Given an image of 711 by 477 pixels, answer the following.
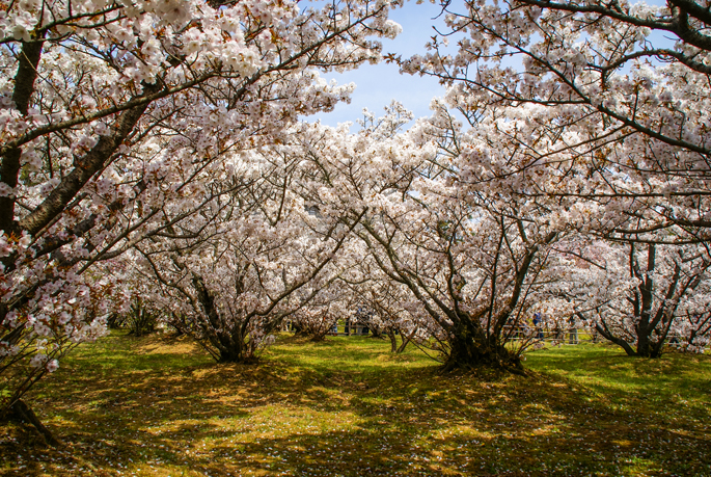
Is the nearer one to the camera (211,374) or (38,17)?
(38,17)

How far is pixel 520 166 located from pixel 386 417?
444 centimetres

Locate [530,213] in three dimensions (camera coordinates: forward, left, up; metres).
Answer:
(9.27, -3.95, 0.56)

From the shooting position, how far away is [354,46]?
6543 mm

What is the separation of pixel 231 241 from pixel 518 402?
626 centimetres

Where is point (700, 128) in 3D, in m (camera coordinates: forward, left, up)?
(4.04, -3.39, 1.08)

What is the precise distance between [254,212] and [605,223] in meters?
8.77

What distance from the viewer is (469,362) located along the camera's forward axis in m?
9.21

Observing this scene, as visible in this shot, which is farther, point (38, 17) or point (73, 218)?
point (73, 218)

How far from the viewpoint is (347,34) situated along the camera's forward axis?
19.2ft

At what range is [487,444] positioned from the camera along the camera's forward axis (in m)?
5.26

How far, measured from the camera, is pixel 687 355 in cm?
1287

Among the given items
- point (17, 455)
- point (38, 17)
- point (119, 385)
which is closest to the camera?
point (38, 17)

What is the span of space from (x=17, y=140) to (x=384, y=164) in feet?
21.6

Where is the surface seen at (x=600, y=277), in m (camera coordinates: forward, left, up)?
(12.27, -7.30, -1.18)

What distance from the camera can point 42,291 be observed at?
3.61 m

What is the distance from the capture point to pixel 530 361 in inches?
547

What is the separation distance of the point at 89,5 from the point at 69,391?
8.36 metres

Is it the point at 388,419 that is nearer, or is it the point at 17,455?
the point at 17,455

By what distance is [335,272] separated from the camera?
41.8ft

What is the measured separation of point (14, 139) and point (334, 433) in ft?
16.4

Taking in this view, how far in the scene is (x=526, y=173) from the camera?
18.4 ft

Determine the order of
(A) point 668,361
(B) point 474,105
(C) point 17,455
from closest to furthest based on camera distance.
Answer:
(C) point 17,455, (B) point 474,105, (A) point 668,361
